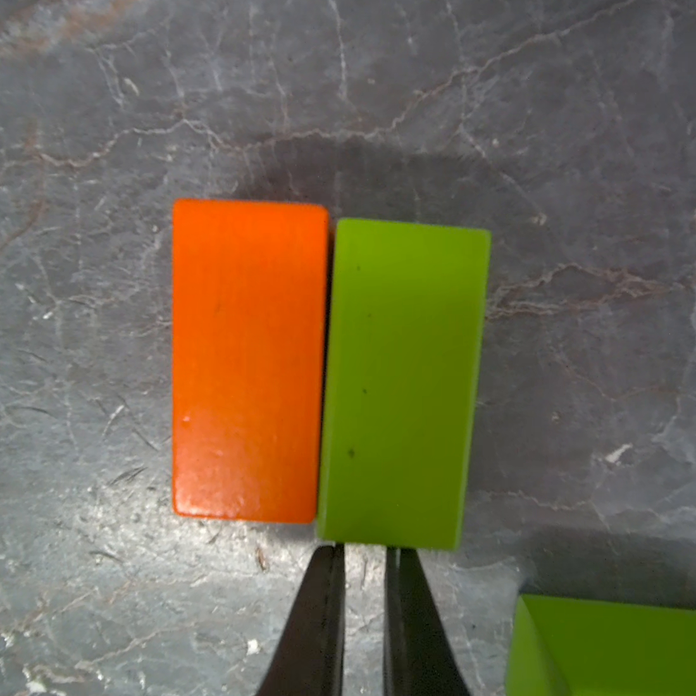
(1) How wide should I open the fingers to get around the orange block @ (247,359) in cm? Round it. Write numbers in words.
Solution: Three centimetres.
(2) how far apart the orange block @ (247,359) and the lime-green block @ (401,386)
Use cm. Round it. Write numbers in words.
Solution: Three centimetres.
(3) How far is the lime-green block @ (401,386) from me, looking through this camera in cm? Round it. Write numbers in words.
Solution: Eight centimetres.
